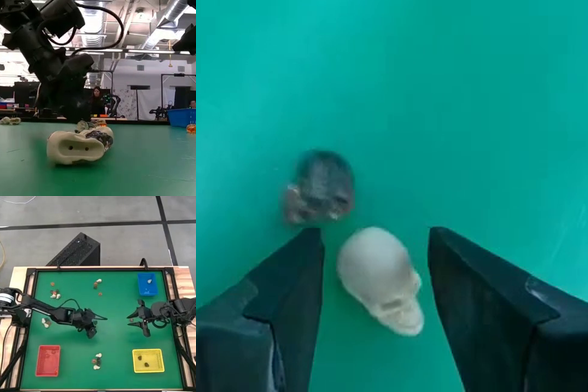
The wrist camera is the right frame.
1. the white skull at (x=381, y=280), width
About 0.019 m.
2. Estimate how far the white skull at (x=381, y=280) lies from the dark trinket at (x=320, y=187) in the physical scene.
About 0.031 m.
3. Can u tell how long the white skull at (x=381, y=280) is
About 0.032 m.
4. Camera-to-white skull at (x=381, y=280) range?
About 0.104 m.
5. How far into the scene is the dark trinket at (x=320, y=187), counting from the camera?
About 0.112 m.
